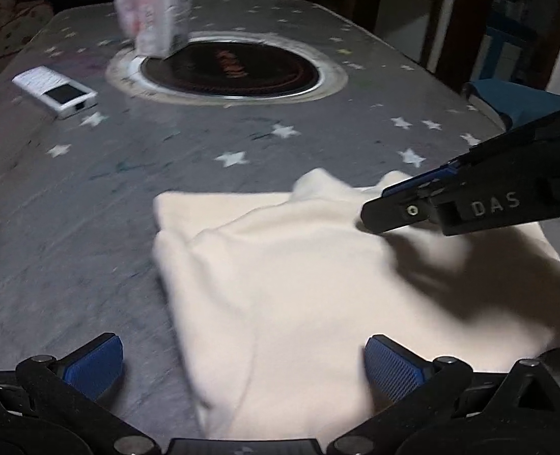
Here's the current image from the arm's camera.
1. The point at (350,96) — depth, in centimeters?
The depth is 43.1 centimeters.
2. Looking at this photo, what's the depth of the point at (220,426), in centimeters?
Depth: 12.3 centimeters.
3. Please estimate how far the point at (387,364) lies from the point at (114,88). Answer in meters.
About 0.403 meters, straight-line.
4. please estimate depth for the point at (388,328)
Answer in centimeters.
Roughly 17.4 centimeters from the viewpoint.
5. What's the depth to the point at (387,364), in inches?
That's 4.9 inches.
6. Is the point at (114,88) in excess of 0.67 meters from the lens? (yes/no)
no
